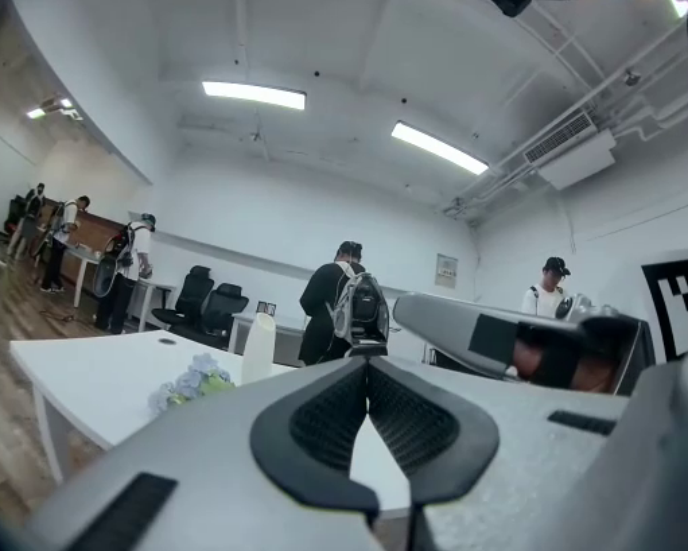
Query: Determine whether point column 396, row 197 is located at a distance greater than 4 feet from the camera. (yes/no)
Result: Yes.
Query: Range to point column 233, row 257 in feet? Digits only.
Result: 9.2
Query: Camera distance of point column 531, row 213 in feet? Digits only.
Result: 7.3
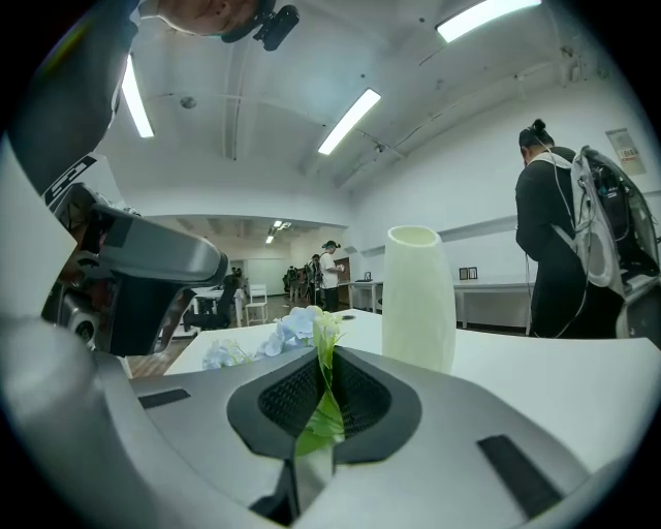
Query: Determine whether point column 321, row 206 is located at a distance greater than 5 feet from the camera. (yes/no)
Result: Yes.
Query: Range to point column 396, row 157 in feet? Digits only.
Result: 8.1
Query: Camera distance of point column 228, row 192 in feet? Digits only.
Result: 7.9
